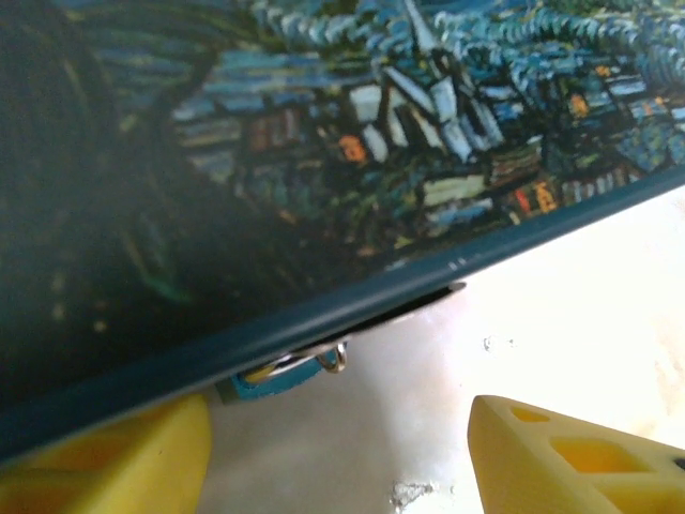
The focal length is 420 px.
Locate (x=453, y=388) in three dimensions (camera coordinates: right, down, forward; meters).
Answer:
(0.034, 0.037, 0.122)

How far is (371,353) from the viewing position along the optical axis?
0.12m

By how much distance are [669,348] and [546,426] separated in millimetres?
125

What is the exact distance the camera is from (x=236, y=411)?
99mm

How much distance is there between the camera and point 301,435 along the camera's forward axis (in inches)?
4.05

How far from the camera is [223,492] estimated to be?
93 millimetres

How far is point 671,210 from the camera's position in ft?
0.61

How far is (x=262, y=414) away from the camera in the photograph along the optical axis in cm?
10.1

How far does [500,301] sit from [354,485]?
0.07 metres

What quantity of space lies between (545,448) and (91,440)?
7.6 cm

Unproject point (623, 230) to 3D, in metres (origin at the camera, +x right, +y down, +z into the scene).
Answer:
(0.118, -0.012, 0.170)

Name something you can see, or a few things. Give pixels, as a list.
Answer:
- padlock (268, 381)
- painted tin (353, 129)

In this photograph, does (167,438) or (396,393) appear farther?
(396,393)

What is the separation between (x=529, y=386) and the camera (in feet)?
0.43

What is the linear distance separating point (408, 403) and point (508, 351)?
4.0cm

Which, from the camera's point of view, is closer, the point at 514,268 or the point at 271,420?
the point at 271,420

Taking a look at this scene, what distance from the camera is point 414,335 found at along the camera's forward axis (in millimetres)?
122

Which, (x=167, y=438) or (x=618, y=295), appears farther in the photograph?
(x=618, y=295)
